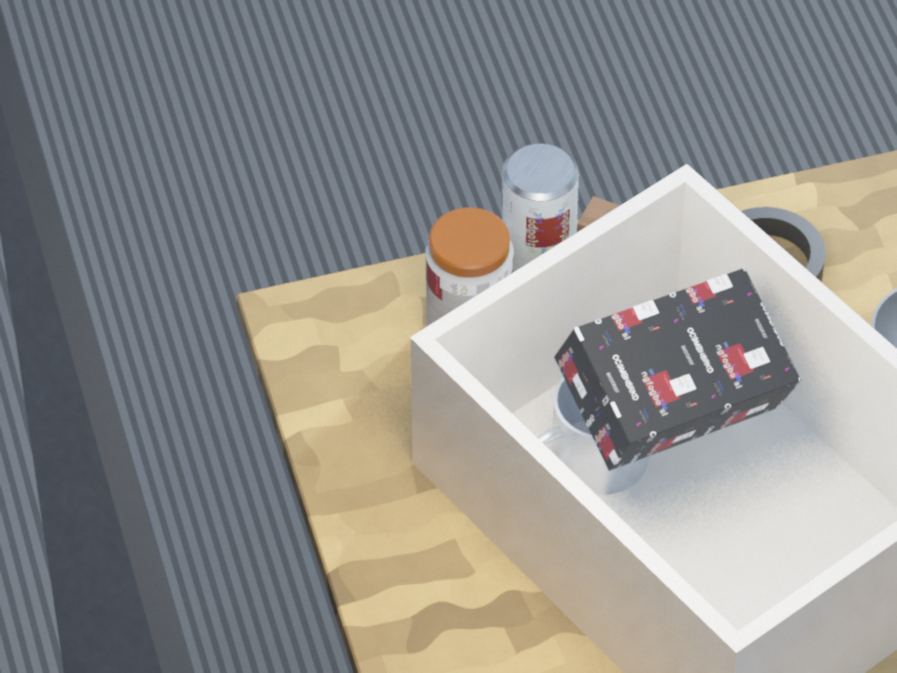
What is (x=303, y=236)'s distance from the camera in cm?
429.9

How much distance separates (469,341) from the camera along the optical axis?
123.32 inches

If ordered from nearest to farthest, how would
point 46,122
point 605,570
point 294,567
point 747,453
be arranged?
1. point 605,570
2. point 747,453
3. point 294,567
4. point 46,122

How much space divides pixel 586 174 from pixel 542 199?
1106mm

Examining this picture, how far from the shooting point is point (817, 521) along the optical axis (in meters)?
3.183

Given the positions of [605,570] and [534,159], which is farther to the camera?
[534,159]

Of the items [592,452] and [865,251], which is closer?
[592,452]

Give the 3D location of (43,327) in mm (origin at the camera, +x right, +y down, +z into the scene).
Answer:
(-315, -7, 2948)

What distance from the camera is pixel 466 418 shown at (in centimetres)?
308.6

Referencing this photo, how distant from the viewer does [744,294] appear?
10.208ft

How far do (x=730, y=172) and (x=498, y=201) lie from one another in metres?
0.271

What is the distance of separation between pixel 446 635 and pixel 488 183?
4.281 feet

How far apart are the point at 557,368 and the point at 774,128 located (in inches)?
47.56

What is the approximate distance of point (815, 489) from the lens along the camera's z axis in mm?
3204

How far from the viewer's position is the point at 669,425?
304.9cm

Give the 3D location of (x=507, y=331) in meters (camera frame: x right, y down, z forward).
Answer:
(0.050, -0.004, 3.163)

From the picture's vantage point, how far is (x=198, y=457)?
410.1 centimetres
